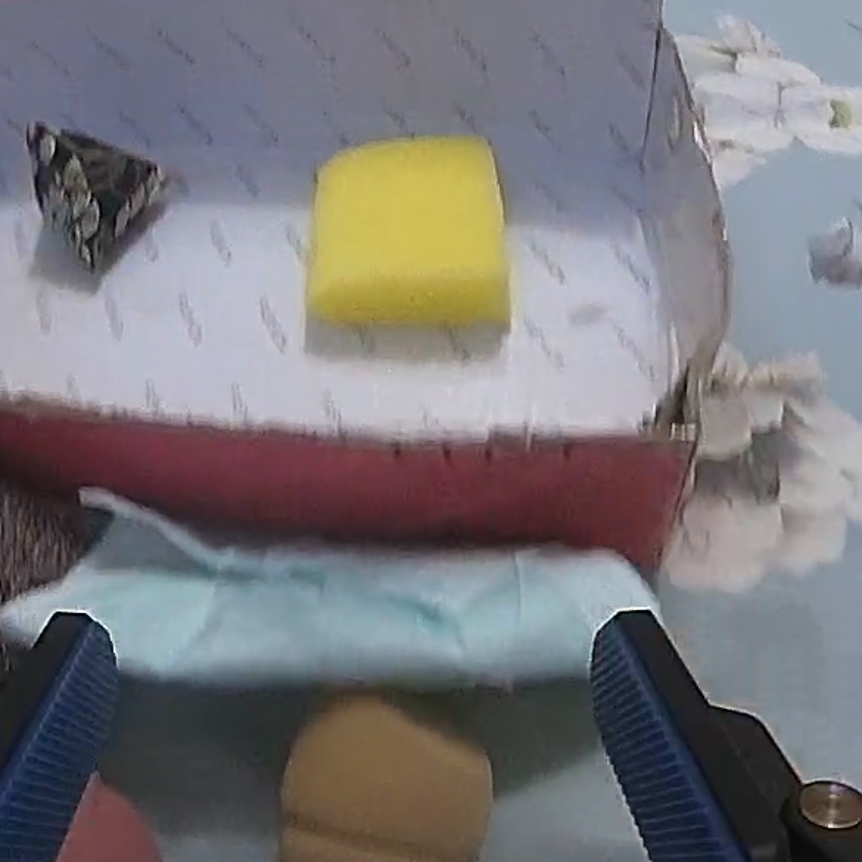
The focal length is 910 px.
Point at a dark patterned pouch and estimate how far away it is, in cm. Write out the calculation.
Pixel: (92, 192)
Edge pixels: (43, 224), (117, 147)
Span in pixels = √((117 − 43)² + (224 − 147)²) = 107 px
Actual span ≈ 3.5 cm
Depth = focal length × actual span ÷ span in pixels = 910 × 3.5 ÷ 107 = 29.8 cm
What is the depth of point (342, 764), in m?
0.154
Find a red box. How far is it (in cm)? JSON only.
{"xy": [209, 457], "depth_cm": 19.4}
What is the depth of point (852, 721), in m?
0.171
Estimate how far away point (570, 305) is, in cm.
26.4
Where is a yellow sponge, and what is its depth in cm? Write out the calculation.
Pixel: (408, 236)
Edge pixels: (310, 234), (506, 234)
Span in pixels = 506 − 310 = 196 px
Actual span ≈ 5.8 cm
Depth = focal length × actual span ÷ span in pixels = 910 × 5.8 ÷ 196 = 26.9 cm
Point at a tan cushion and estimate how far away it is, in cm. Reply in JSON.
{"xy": [379, 855], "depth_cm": 14.6}
